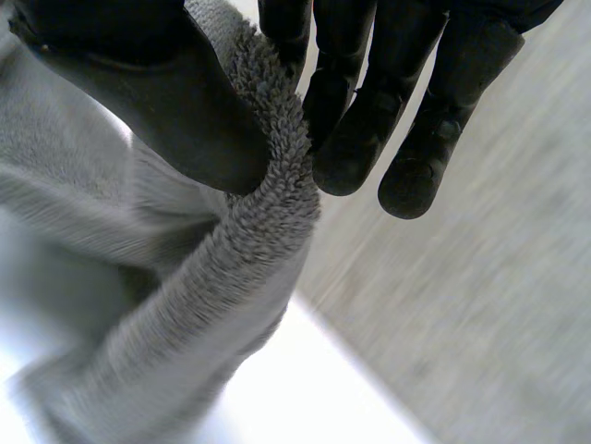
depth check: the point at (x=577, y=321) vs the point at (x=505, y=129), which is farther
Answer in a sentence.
Between the point at (x=577, y=321) and the point at (x=505, y=129), the object deeper in the scene is the point at (x=505, y=129).
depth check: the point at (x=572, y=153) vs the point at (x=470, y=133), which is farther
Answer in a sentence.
Between the point at (x=572, y=153) and the point at (x=470, y=133), the object deeper in the scene is the point at (x=470, y=133).
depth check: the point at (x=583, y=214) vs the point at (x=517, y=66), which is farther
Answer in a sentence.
Between the point at (x=583, y=214) and the point at (x=517, y=66), the object deeper in the scene is the point at (x=517, y=66).
